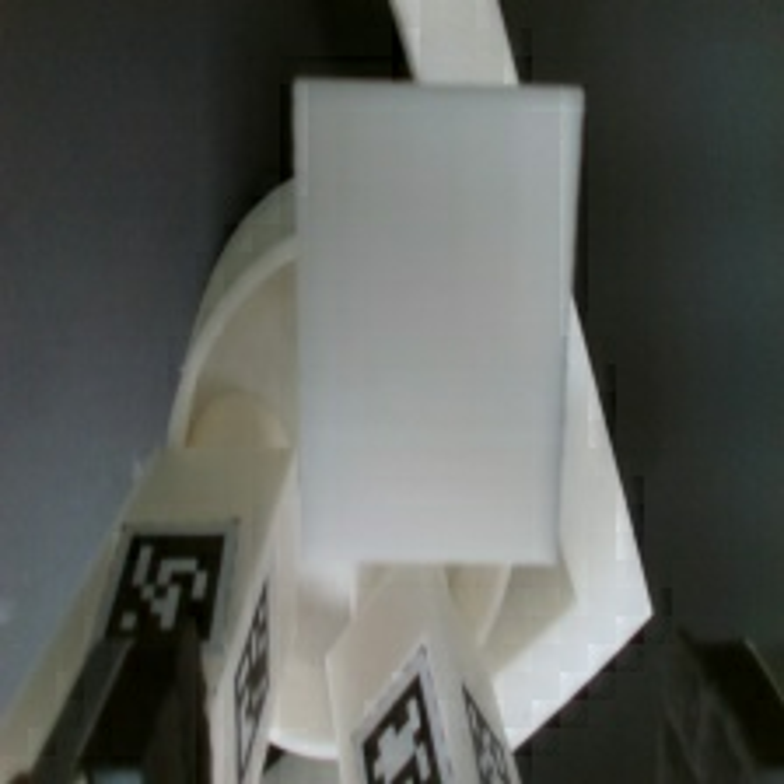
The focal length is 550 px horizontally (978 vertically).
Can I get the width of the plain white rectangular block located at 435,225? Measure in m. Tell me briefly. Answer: Approximately 0.034 m.
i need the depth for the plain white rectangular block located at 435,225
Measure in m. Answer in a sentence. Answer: It's roughly 0.068 m from the lens.
